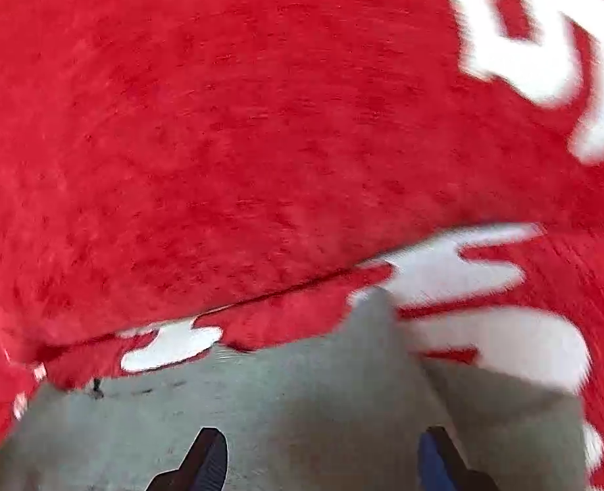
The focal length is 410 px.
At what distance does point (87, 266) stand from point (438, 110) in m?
0.221

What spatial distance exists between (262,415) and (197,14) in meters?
0.199

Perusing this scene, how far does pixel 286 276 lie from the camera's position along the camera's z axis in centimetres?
24.0

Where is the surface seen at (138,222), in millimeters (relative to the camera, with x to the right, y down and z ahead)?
(-92, -16, 217)

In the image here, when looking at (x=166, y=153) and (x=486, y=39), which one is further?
(x=166, y=153)

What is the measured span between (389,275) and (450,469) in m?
0.173

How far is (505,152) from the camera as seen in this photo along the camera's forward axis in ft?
0.567

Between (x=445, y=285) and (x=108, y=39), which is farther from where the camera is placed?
(x=445, y=285)

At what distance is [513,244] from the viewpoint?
227 mm

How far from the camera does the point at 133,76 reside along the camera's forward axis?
0.591 ft

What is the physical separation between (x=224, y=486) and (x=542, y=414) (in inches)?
5.89

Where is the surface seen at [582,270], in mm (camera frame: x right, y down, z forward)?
(156, 6, 188)

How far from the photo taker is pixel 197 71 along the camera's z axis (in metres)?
0.175

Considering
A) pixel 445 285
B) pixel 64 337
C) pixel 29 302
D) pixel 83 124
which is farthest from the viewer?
pixel 64 337

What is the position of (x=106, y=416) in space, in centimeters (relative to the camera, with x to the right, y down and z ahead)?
(-14.7, 11.8, 25.3)

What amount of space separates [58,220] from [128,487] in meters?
0.169

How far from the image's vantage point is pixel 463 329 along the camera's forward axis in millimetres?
195

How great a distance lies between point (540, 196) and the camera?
0.190 meters

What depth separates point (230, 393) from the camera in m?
0.211

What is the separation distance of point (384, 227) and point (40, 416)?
1.048 ft

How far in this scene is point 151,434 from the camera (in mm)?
222

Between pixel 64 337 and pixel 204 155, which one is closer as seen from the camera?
pixel 204 155

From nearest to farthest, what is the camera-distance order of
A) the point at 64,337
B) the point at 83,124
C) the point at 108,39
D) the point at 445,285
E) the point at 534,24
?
the point at 534,24
the point at 108,39
the point at 83,124
the point at 445,285
the point at 64,337
